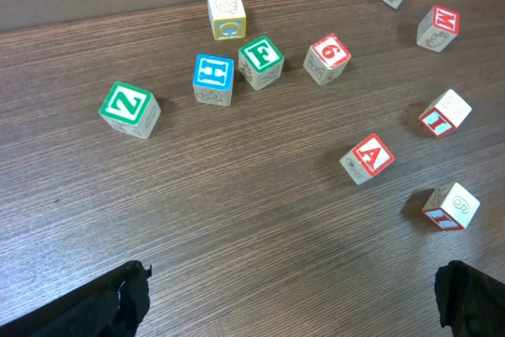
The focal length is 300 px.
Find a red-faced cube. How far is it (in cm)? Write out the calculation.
Position in the image: (327, 56)
Edges: (309, 73), (343, 45)
Size in the image = sqrt((343 - 309)^2 + (73 - 45)^2) = 44 px
Physical size: about 4.0 cm
Distance from the camera = focal length * physical size / size in the image = 300 * 4.0 / 44 = 27.3 cm
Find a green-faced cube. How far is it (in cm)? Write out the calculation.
Position in the image: (261, 57)
Edges: (246, 44), (273, 79)
Size in the image = sqrt((273 - 246)^2 + (79 - 44)^2) = 44 px
Physical size: about 3.7 cm
Distance from the camera = focal length * physical size / size in the image = 300 * 3.7 / 44 = 25.2 cm
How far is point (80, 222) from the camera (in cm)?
22.6
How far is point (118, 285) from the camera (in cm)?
8.0
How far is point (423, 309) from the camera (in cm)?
26.1
